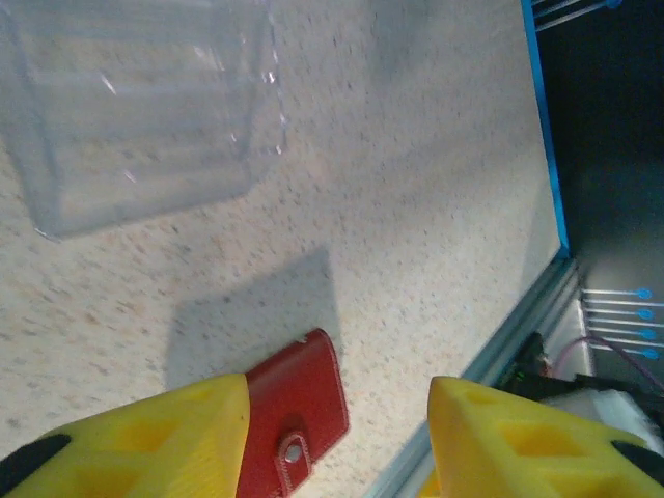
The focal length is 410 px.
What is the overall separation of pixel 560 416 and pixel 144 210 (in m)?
0.19

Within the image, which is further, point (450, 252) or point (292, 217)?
point (450, 252)

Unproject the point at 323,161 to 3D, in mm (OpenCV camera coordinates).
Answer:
(-6, -61, 281)

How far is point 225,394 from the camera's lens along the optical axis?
79mm

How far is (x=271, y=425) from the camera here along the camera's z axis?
0.22 meters

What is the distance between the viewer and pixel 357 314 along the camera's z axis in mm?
303

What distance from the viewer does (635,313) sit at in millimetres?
652

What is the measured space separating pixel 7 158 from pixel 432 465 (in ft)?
1.25

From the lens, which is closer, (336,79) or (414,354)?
(336,79)

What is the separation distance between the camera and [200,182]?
0.715ft

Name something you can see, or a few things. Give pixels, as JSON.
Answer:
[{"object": "clear box", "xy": [135, 125]}]

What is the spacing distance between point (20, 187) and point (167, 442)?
153mm

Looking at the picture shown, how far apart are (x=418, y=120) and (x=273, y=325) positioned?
0.23 m

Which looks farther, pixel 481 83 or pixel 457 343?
pixel 481 83

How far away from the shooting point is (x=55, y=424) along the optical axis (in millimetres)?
170

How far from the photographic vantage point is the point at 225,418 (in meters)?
0.08

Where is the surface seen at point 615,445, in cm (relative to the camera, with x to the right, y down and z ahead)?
(4.4, 3.1, 6.2)

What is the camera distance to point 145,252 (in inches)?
7.78
